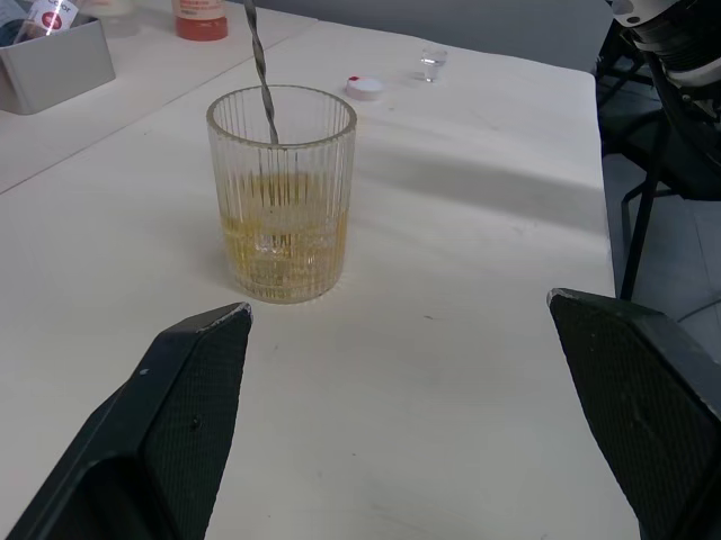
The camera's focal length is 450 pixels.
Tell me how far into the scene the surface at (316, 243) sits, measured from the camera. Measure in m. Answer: About 0.225 meters
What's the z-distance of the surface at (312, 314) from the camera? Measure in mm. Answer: About 241 millimeters
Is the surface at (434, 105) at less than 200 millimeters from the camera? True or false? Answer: False
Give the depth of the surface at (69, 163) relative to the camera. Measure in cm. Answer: About 33.0 centimeters
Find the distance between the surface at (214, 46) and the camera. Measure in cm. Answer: About 53.2 centimeters
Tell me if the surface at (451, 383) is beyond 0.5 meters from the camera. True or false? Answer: False
